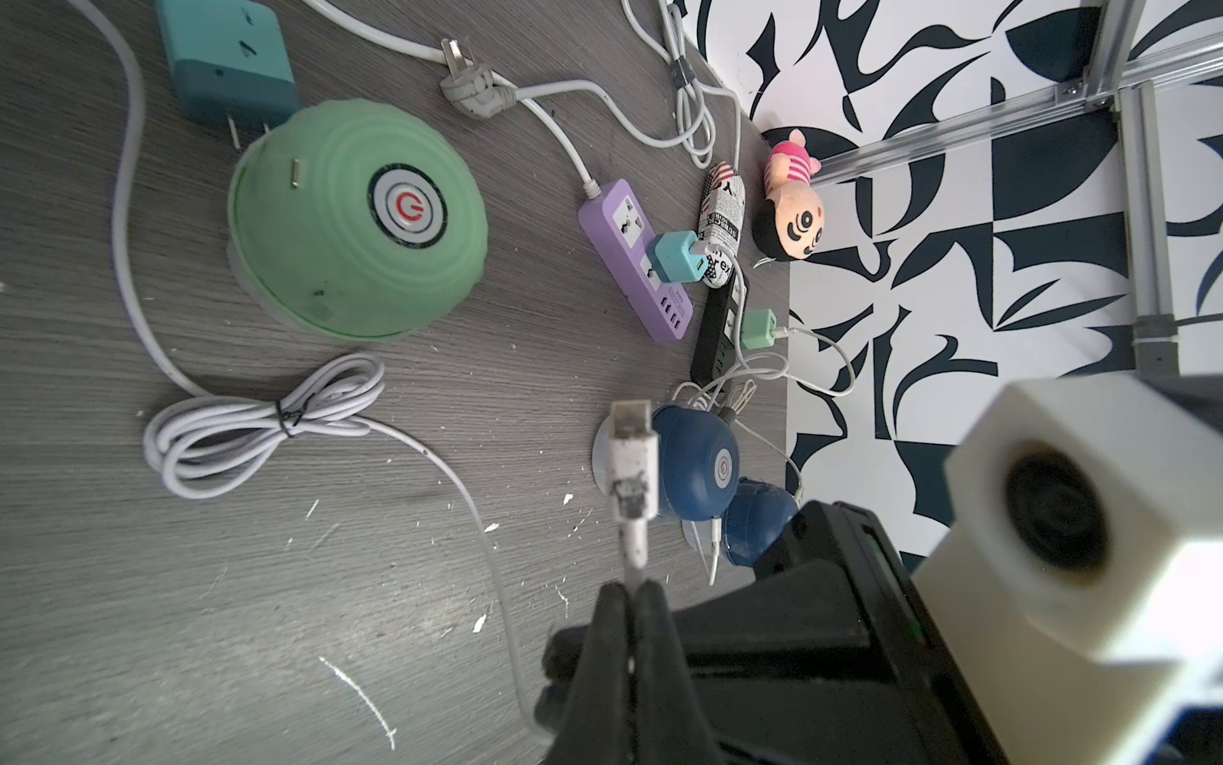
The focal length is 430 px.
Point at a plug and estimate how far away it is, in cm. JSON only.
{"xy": [478, 97], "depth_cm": 28.4}
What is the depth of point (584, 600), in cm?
37.6
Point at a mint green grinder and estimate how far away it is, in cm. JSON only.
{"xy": [358, 224], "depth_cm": 14.5}
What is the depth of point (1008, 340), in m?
0.649
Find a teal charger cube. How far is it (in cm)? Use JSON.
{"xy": [227, 57], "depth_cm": 18.5}
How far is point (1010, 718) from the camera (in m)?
0.091
